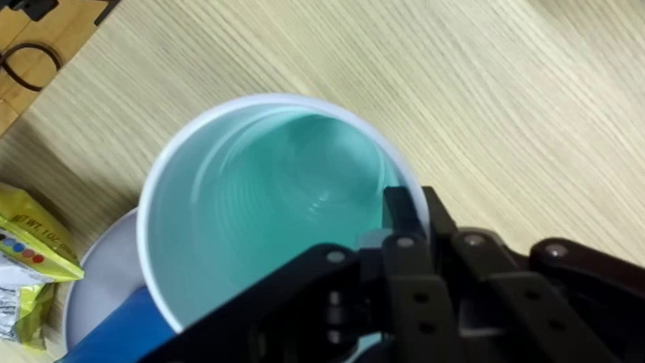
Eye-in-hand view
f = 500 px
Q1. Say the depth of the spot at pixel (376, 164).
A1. Approx. 25.9 cm.

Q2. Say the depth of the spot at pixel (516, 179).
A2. Approx. 33.8 cm.

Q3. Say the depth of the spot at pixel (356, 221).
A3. Approx. 25.9 cm.

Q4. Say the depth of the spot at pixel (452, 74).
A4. Approx. 31.8 cm.

